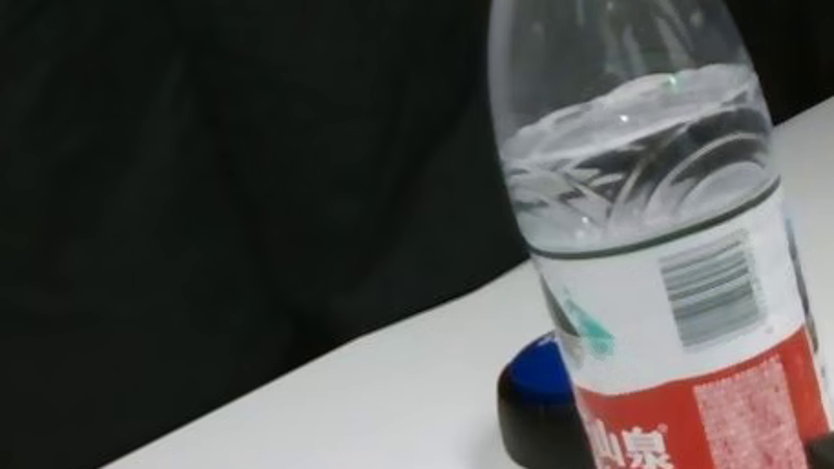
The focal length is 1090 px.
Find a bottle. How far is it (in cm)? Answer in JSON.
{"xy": [632, 123], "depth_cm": 25.0}
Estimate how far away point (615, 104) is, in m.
0.250
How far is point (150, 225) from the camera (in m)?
0.595
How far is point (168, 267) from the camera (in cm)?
60.6
